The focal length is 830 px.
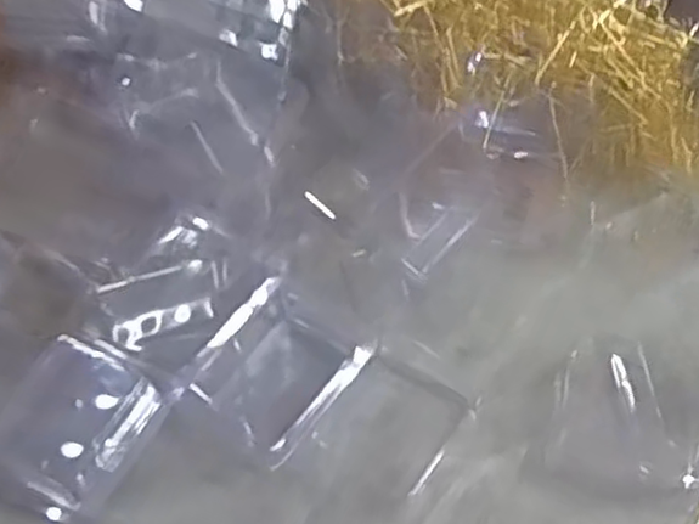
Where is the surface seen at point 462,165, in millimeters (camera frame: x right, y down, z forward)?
(68, -56, 493)

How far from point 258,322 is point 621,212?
0.731 ft

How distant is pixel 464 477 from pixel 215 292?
16.7 centimetres

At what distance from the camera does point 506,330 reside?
0.466 meters

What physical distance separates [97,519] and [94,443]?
1.50 inches

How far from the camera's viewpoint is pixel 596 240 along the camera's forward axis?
1.588 feet

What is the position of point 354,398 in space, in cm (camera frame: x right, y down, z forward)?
(0.4, 7.4, 44.9)

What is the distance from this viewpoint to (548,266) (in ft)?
1.580

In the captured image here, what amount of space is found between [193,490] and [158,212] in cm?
15.8

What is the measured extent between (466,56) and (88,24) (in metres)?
0.224

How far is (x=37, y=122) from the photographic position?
49.8 centimetres

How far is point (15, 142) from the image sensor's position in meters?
0.500

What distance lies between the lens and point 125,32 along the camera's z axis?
527mm

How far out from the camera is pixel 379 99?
1.608ft

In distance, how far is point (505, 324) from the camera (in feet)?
1.533

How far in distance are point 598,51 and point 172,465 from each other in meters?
0.314

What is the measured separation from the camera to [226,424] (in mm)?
446

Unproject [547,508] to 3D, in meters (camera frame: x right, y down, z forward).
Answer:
(0.101, 0.127, 0.409)
